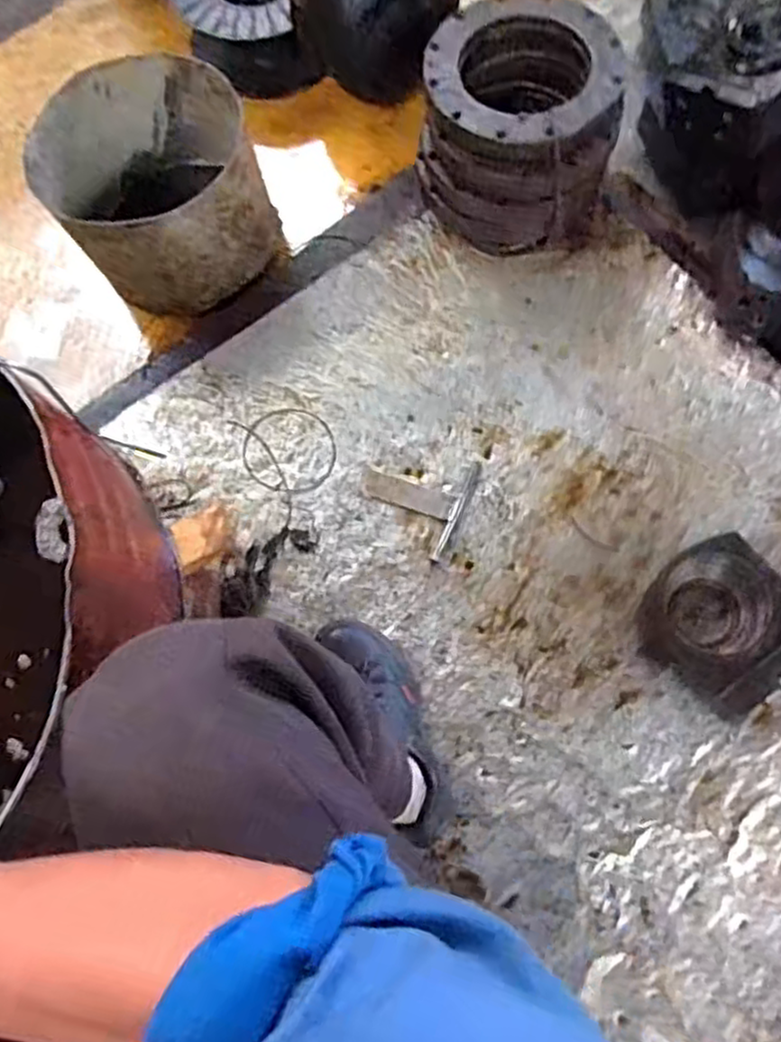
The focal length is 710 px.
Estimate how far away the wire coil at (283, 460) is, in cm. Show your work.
Edge pixels: (260, 414), (293, 527)
Physical size across the line of sight ≈ 15.6 cm
Size in the image = √((293 − 260)² + (527 − 414)²) = 118 px
Depth = focal length × physical size ÷ size in the image = 710 × 15.6 ÷ 118 = 93.9 cm
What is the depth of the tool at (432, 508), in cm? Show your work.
Edge pixels: (362, 479), (481, 479)
Physical size across the line of sight ≈ 15.6 cm
Size in the image = 481 − 362 = 119 px
Depth = focal length × physical size ÷ size in the image = 710 × 15.6 ÷ 119 = 93.1 cm
